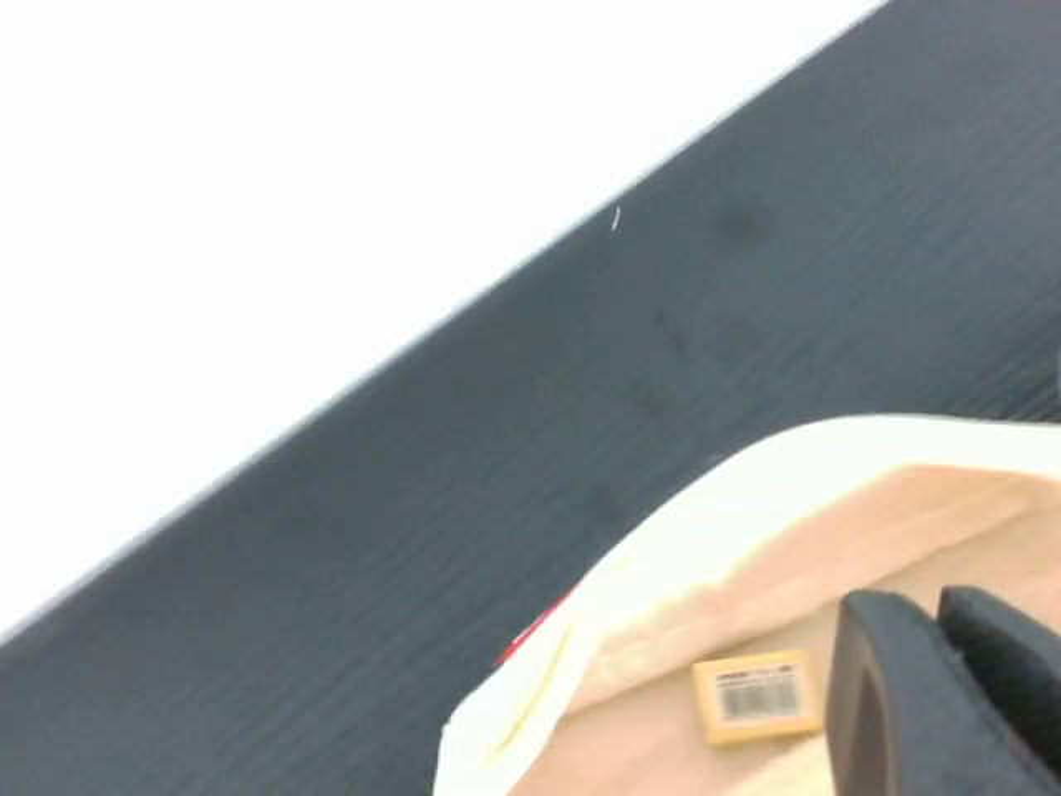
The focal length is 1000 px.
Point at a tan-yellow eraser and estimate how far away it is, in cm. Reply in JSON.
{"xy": [758, 694], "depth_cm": 26.8}
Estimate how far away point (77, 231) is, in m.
0.271
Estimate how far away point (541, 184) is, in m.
0.363
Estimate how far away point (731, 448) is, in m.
0.326
